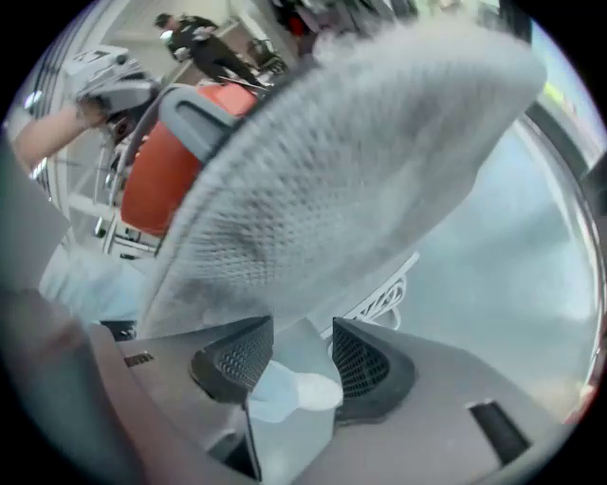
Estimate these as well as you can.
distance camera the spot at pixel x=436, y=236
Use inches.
12.9

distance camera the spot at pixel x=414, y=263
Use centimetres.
34.2

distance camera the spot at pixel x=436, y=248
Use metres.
0.321

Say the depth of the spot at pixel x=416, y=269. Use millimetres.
337

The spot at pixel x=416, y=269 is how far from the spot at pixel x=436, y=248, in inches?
3.4

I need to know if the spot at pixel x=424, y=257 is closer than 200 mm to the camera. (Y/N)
N

